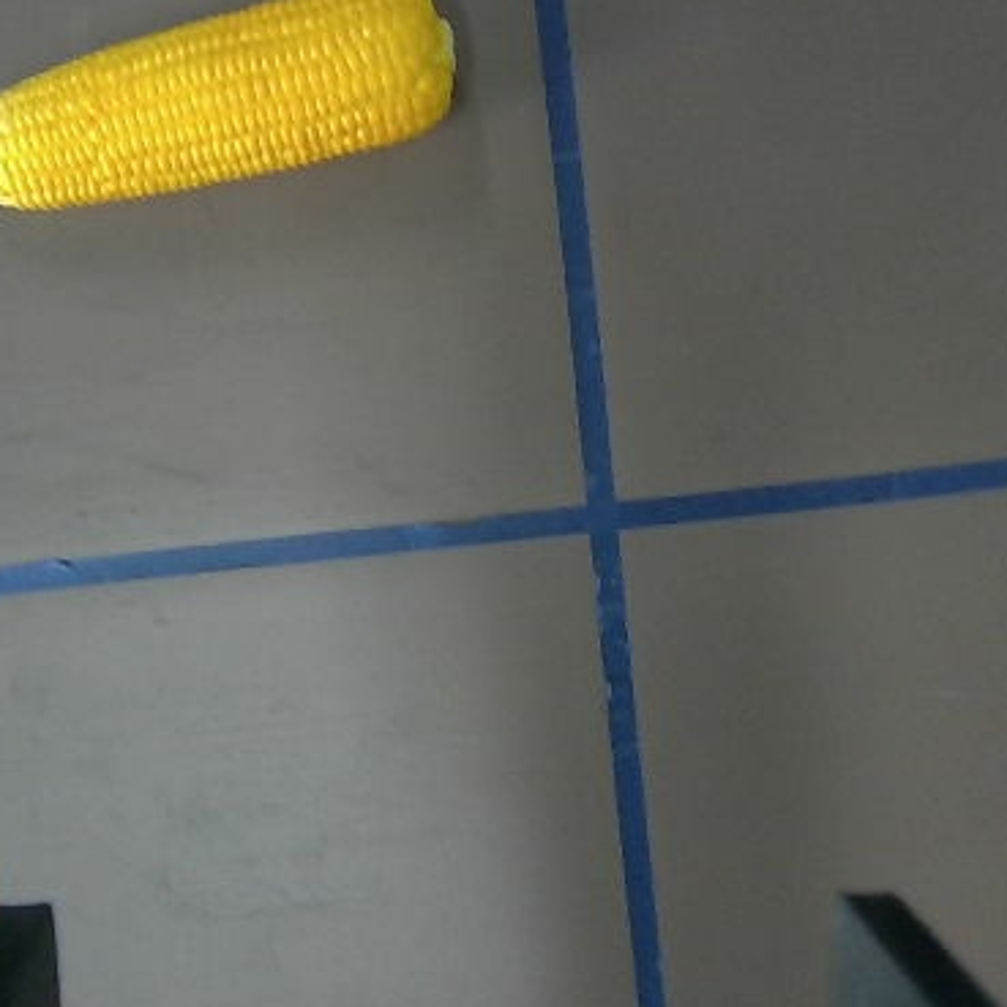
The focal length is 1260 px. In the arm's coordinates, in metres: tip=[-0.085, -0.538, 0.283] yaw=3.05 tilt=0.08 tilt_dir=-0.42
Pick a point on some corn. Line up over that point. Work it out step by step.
Corn: at (331, 72)
Spot straight below the gripper: (434, 574)
Offset right in the image ≈ -0.031 m
Offset up in the image ≈ 0.161 m
Image right, in the arm's axes = (cos(yaw), sin(yaw)) = (cos(3.05), sin(3.05)) = (-0.996, 0.091)
Image up, in the arm's axes = (-sin(yaw), cos(yaw)) = (-0.091, -0.996)
Move = offset right × image right + offset up × image up = -0.031 × (-0.996, 0.091) + 0.161 × (-0.091, -0.996) = (0.016, -0.163) m
New position = tip + move = (-0.085, -0.538) + (0.016, -0.163) = (-0.069, -0.701) m
Length of the move = √(0.016² + (-0.163)²) = 0.164 m
Lined up before the move (within 0.02 m)? 0.164 ≥ 0.02, so no
